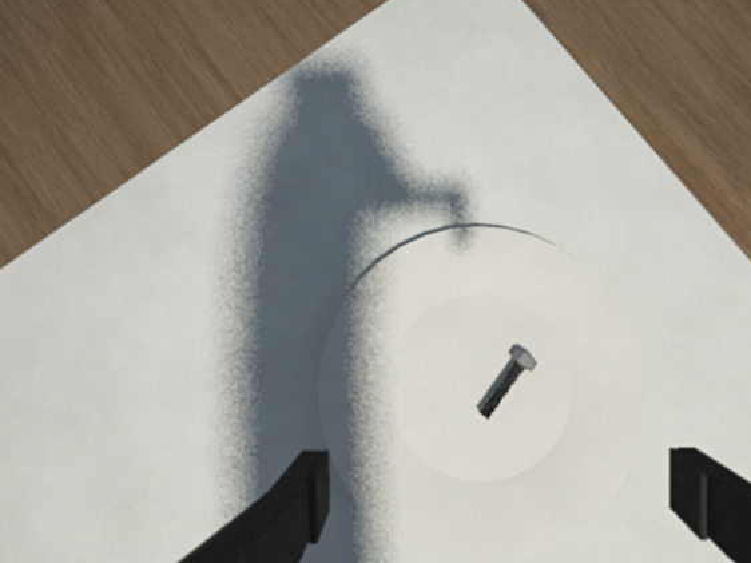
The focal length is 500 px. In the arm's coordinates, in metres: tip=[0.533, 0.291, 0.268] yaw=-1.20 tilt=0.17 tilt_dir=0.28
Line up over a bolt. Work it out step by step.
Bolt: pixel (508, 381)
Spot straight below the gripper: (445, 382)
Gap right in the picture ≈ 0.051 m
Gap up in the picture ≈ 0.002 m
Picture right, in the arm's axes = (cos(yaw), sin(yaw)) = (cos(-1.20), sin(-1.20)) = (0.362, -0.932)
Picture up, in the arm's axes = (-sin(yaw), cos(yaw)) = (0.932, 0.362)
Move = gap right · picture right + gap up · picture up = 0.051 · (0.362, -0.932) + 0.002 · (0.932, 0.362) = (0.020, -0.047) m
Goal = tip + move = (0.533, 0.291) + (0.020, -0.047) = (0.553, 0.244) m
Distance to move = √(0.020² + (-0.047)²) = 0.051 m
Lined up before the move (within 0.02 m)? 0.051 ≥ 0.02, so no
